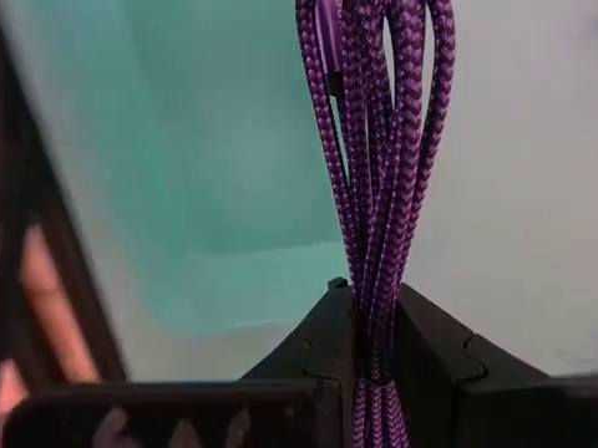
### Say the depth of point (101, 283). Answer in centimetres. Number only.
29.5

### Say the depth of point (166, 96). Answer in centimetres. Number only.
23.6

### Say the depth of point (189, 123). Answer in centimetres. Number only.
24.3

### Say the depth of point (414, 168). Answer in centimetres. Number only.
7.8

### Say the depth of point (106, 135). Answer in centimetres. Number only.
24.8

